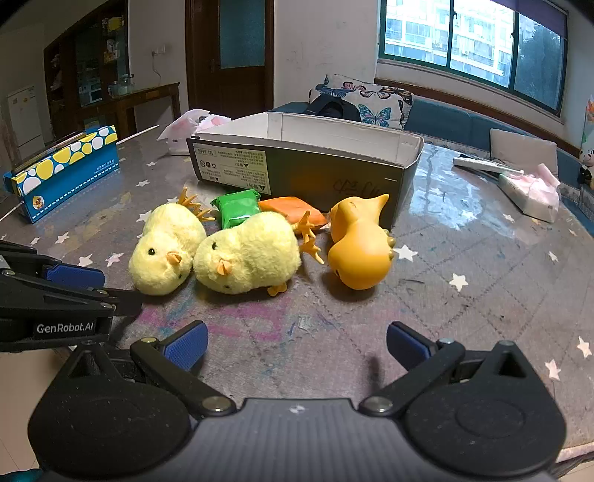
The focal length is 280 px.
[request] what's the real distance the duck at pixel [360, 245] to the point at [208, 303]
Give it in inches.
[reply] Estimated: 4.2 inches.
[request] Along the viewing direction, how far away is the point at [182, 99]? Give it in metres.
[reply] The camera is 2.073 metres from the point at [182, 99].
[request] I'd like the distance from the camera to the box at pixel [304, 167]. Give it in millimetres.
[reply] The box at pixel [304, 167] sits about 245 millimetres away.
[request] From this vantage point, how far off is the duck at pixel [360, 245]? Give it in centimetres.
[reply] Close to 16.4 centimetres.
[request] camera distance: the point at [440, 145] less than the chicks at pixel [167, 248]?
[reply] no
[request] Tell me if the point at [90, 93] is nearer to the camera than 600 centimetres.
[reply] yes
